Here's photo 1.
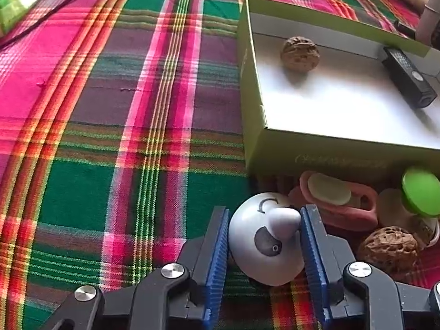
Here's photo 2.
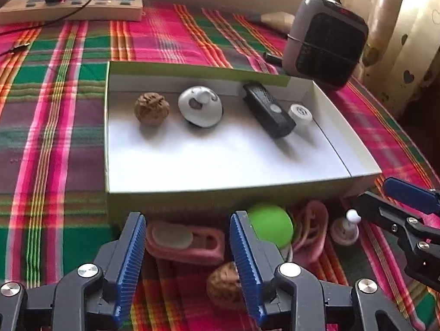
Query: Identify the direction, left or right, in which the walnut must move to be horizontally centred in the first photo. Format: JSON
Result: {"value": "left"}
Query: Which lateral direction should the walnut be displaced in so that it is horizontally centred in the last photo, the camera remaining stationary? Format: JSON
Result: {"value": "right"}
